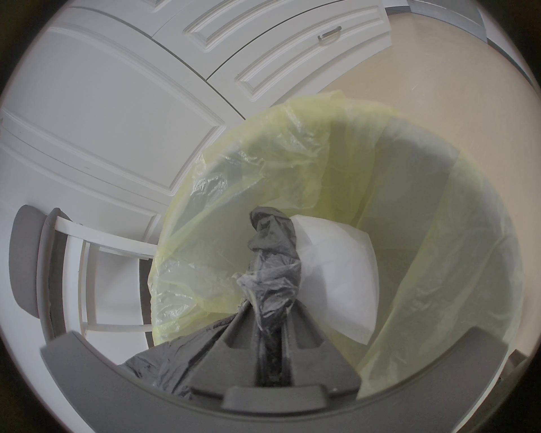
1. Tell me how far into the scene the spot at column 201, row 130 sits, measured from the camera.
Its depth is about 0.355 m.
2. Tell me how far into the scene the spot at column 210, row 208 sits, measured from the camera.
Its depth is about 0.104 m.
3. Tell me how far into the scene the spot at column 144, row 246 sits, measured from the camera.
Its depth is about 0.258 m.
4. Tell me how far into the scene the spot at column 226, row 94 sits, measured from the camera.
Its depth is about 0.310 m.
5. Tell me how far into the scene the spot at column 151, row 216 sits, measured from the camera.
Its depth is about 0.462 m.
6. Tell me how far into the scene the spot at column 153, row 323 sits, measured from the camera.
Its depth is about 0.096 m.
